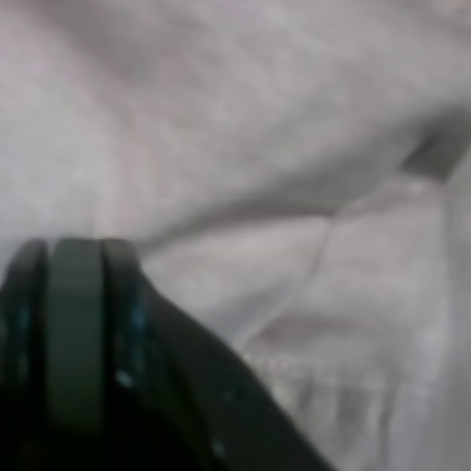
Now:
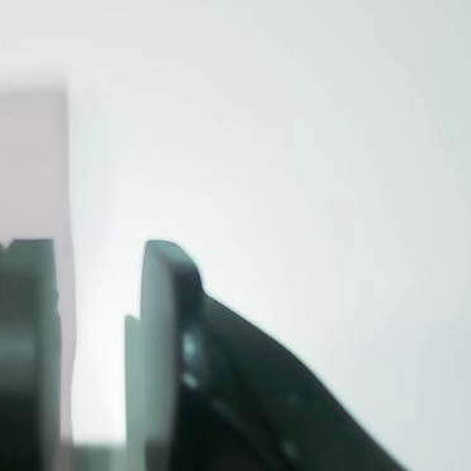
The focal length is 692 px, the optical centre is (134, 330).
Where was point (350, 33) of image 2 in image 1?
out of view
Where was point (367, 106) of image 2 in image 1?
out of view
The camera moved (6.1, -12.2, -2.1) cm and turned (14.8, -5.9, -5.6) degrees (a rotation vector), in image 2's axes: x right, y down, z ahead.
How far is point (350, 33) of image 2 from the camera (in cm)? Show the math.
Match in image 1: out of view, so can't triangulate
Estimated depth ≈ 16.7 cm
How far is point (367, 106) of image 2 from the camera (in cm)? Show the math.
Match in image 1: out of view, so can't triangulate
Estimated depth ≈ 16.5 cm
